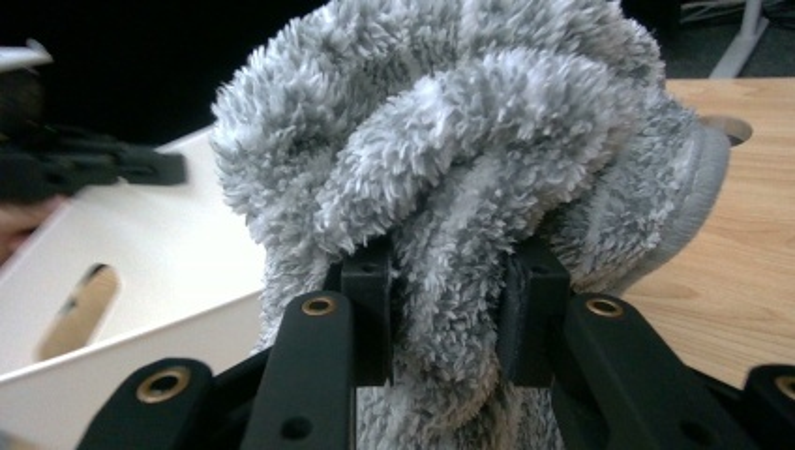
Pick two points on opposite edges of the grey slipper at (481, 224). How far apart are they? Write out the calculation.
Real size ≈ 9.5 cm
Opposite edges: (248, 224), (702, 224)
Apparent size = 702 - 248 = 454 px
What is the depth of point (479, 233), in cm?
7.8
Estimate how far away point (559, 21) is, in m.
0.076
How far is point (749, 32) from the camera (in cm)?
139.9
